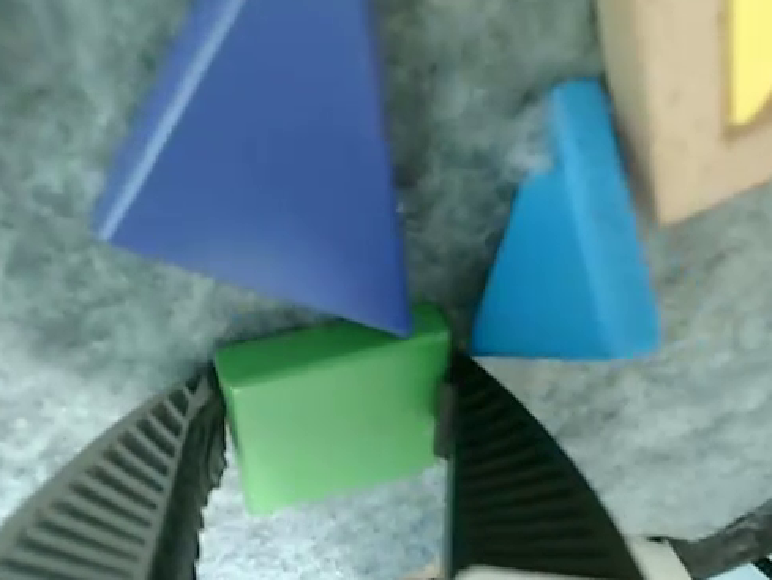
- The green square @ x=333, y=408 and the dark blue triangle @ x=270, y=149: distance (m)? Just the number.
= 0.05
- What width must the gripper clear to close on the green square (m)? Just the number.
= 0.03
- Let me know the depth of the green square. Answer in m. Just the number.
= 0.11
